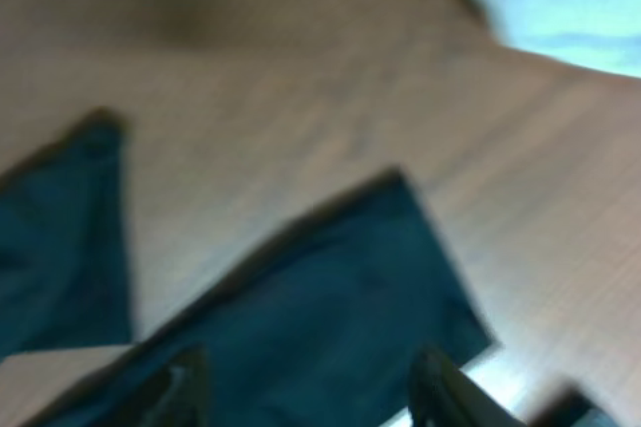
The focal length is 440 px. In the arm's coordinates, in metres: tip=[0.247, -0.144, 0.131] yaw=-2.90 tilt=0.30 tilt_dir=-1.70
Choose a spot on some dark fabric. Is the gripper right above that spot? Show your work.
Dark fabric: pixel (14, 287)
Spot straight below the gripper: (281, 241)
Offset right in the picture ≈ -0.141 m
Offset up in the picture ≈ -0.023 m
Picture right, in the arm's axes = (cos(yaw), sin(yaw)) = (cos(-2.90), sin(-2.90)) = (-0.971, -0.239)
Picture up, in the arm's axes = (-sin(yaw), cos(yaw)) = (0.239, -0.971)
Move = offset right × picture right + offset up × picture up = -0.141 × (-0.971, -0.239) + (-0.023) × (0.239, -0.971) = (0.131, 0.056) m
Goal = tip + move = (0.247, -0.144) + (0.131, 0.056) = (0.378, -0.088) m
Length of the move = √(0.131² + 0.056²) = 0.142 m
Lined up (within 0.02 m)? 0.142 ≥ 0.02, so no
